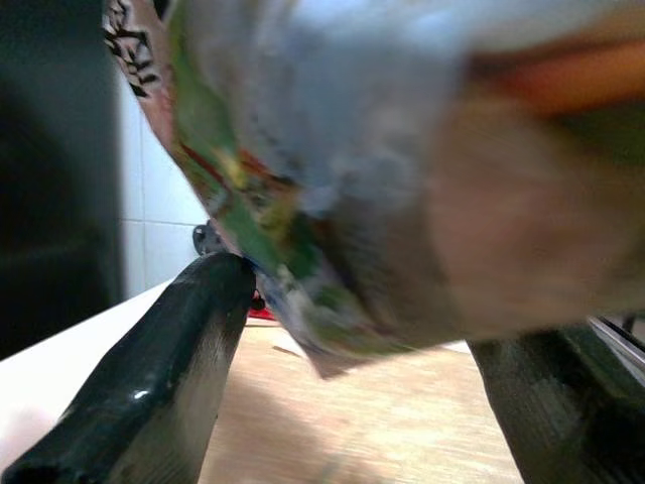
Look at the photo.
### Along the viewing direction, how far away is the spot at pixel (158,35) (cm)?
7.9 cm.

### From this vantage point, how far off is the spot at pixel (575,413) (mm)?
62 mm.

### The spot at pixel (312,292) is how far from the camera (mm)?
78 mm.

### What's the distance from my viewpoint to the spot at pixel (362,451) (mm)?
207 mm.

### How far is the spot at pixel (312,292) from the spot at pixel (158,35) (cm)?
5.8 cm.

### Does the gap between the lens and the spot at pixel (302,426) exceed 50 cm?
No.

